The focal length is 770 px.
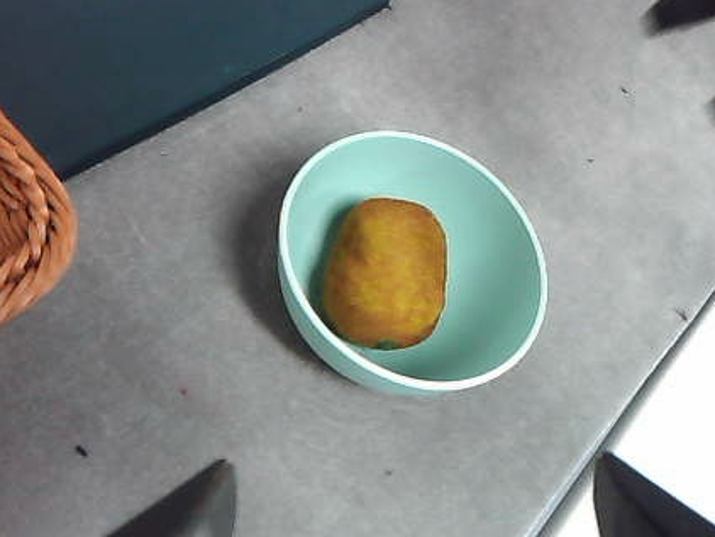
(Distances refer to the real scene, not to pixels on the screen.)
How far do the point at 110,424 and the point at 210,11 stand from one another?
0.718 feet

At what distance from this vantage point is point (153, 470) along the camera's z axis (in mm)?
300

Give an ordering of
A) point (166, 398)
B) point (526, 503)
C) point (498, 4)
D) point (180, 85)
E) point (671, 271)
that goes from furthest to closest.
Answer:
1. point (498, 4)
2. point (671, 271)
3. point (180, 85)
4. point (526, 503)
5. point (166, 398)

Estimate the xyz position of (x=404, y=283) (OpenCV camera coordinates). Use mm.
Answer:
(19, 6, 319)

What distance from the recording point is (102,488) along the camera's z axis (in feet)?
0.96

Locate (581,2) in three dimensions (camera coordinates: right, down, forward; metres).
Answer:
(0.154, -0.183, 0.525)

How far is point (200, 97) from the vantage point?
379 mm

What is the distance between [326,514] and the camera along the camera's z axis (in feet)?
1.03

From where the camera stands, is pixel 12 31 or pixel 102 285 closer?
pixel 102 285

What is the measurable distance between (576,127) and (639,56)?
0.322 ft

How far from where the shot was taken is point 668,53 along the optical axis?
1.751 ft

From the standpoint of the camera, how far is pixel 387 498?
324 millimetres

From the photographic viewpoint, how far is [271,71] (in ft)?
1.34

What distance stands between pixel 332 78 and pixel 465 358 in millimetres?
175

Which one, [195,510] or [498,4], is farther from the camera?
[498,4]

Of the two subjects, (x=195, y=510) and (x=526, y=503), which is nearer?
(x=195, y=510)

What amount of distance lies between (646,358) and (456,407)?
0.12 m

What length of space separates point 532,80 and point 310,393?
25.5 centimetres

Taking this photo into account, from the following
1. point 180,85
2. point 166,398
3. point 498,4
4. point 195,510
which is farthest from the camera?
point 498,4

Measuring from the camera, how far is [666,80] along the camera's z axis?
0.52 metres

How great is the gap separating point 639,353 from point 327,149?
204 mm

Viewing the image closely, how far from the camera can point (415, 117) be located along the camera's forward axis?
0.43 m

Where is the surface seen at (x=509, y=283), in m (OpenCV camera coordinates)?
(0.070, 0.007, 0.351)
